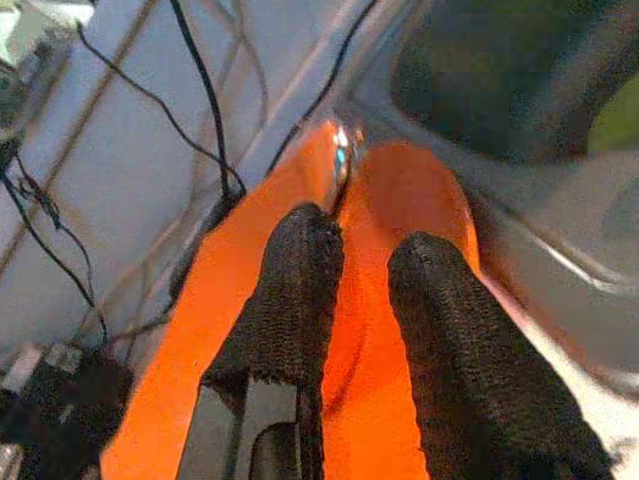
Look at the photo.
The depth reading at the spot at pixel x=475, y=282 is 0.078 m.
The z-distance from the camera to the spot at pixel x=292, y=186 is 0.293 m.
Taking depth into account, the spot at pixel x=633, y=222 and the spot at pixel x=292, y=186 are 0.185 m apart.
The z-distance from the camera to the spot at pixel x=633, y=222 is 0.147 m.
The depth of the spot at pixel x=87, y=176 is 0.539 m.
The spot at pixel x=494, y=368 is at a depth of 0.064 m.
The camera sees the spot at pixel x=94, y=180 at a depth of 0.542 m.
